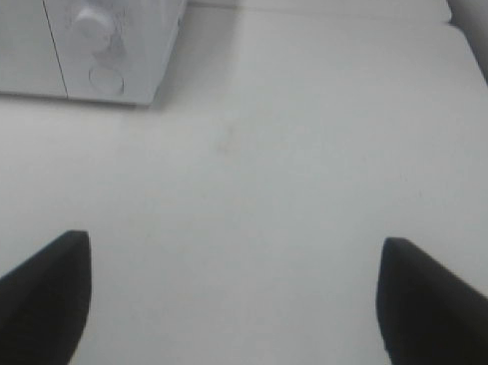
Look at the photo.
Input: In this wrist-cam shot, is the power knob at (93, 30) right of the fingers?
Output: No
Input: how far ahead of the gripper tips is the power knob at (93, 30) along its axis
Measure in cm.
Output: 37.1 centimetres
